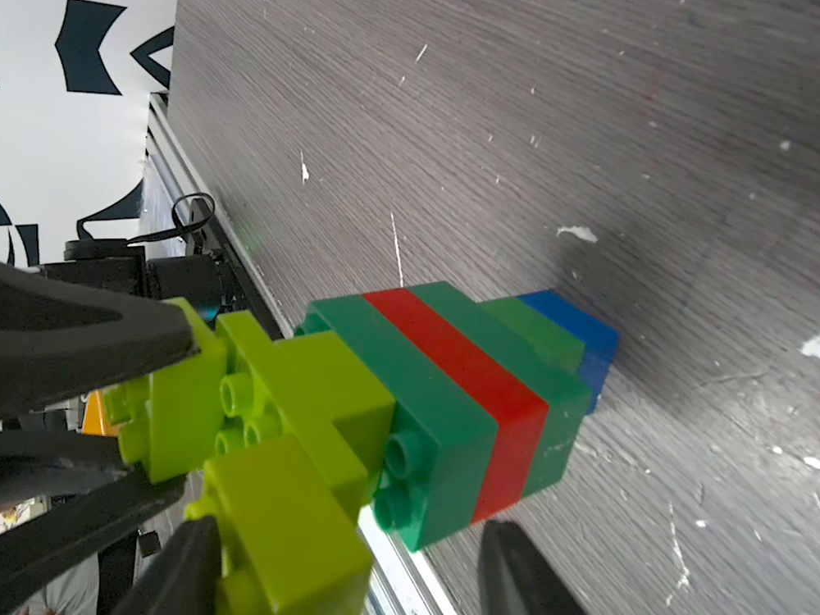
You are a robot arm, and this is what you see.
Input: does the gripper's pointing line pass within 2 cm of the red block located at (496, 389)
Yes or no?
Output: No.
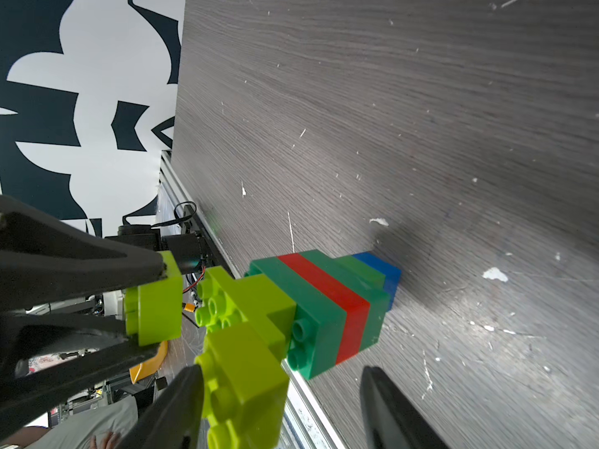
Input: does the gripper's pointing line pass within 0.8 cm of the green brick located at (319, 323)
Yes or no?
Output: No.
